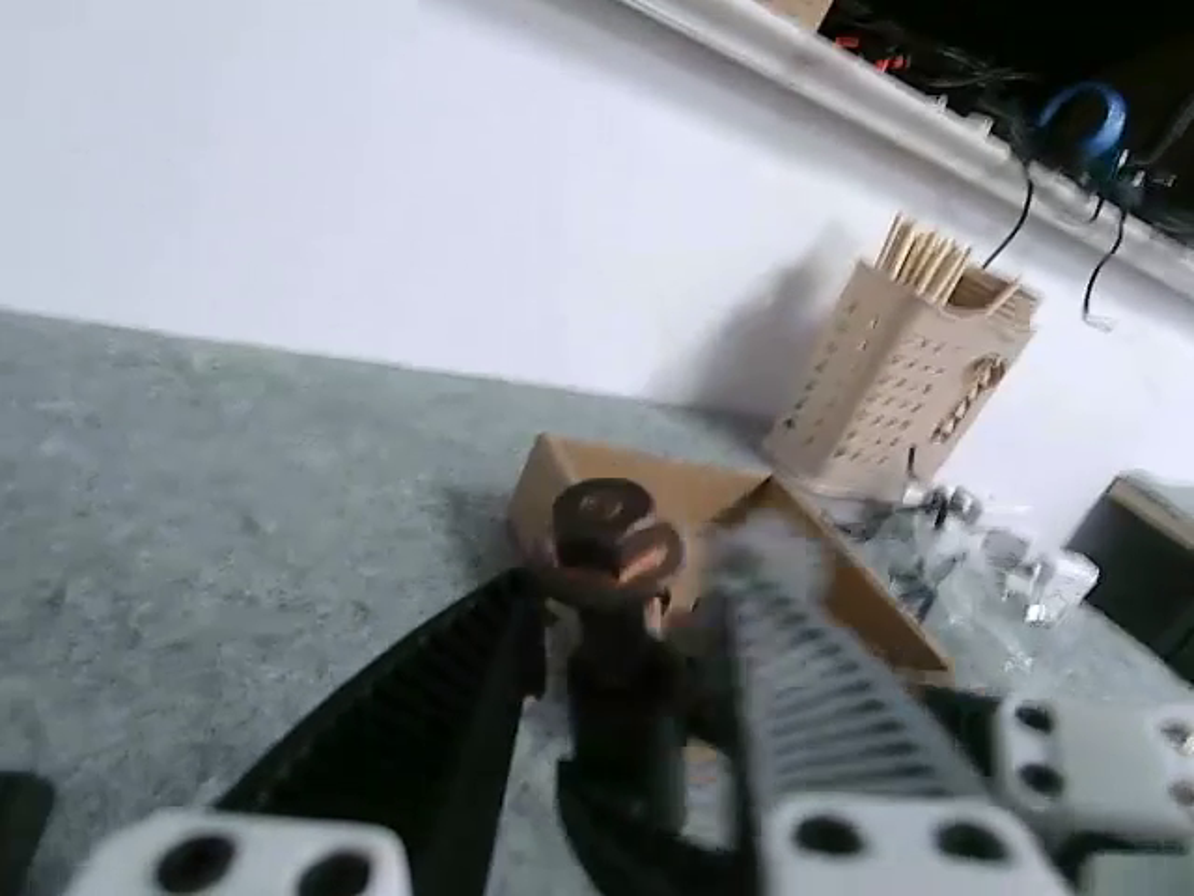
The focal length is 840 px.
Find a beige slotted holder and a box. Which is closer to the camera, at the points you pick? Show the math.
Beige slotted holder: pixel (905, 368), depth ~ 55.3 cm
Box: pixel (698, 495), depth ~ 45.6 cm
Comparison: 45.6 < 55.3
Closer: box
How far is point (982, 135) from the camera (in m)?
0.58
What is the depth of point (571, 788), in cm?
12.5
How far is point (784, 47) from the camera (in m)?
0.48
